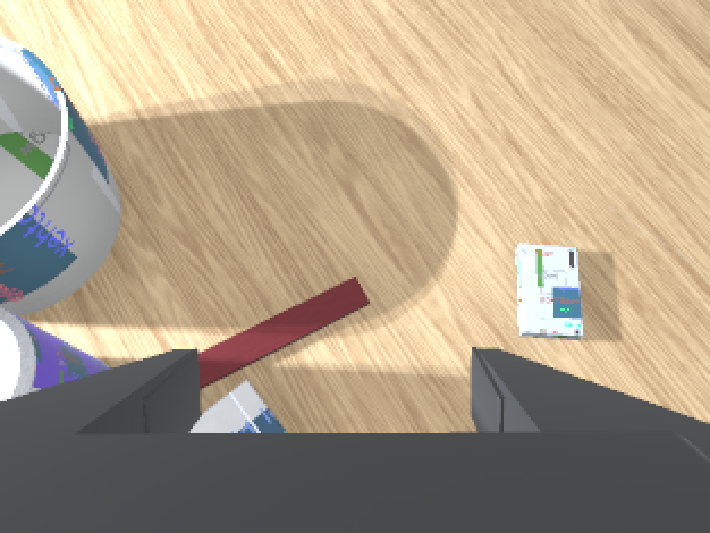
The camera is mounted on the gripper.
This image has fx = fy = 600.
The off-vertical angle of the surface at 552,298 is 90 degrees.
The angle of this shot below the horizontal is 70 degrees.
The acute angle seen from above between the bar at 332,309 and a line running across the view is 28 degrees.
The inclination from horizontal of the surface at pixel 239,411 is 0 degrees.
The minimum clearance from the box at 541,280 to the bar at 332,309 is 9.9 cm.
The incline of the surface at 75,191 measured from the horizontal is 89 degrees.
